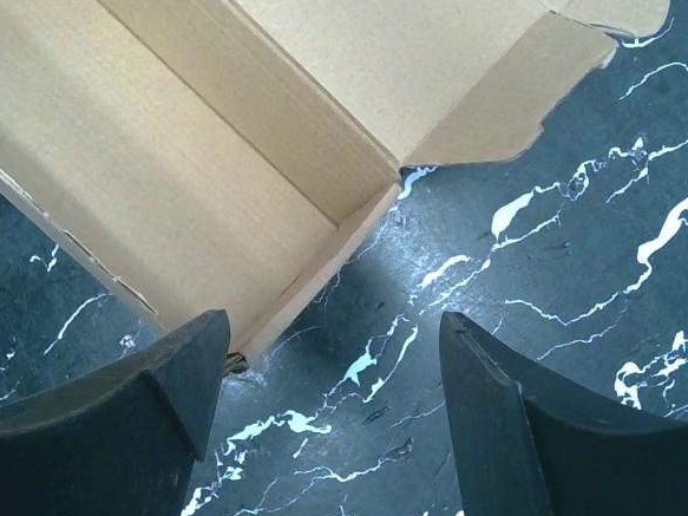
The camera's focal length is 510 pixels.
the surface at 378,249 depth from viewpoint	24.0 cm
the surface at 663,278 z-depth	24.2 cm
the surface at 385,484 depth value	24.6 cm
